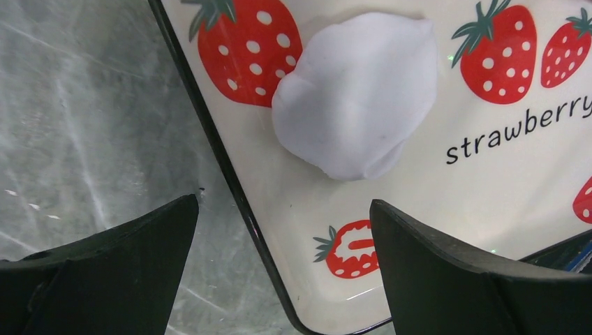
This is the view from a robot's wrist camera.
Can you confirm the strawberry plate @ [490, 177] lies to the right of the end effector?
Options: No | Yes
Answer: Yes
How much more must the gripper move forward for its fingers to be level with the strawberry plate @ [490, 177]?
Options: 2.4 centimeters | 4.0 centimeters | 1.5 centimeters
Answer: 4.0 centimeters
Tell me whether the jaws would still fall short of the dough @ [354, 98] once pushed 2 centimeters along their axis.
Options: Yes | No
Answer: Yes
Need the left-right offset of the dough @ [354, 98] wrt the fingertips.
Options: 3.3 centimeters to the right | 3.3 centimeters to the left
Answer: 3.3 centimeters to the right
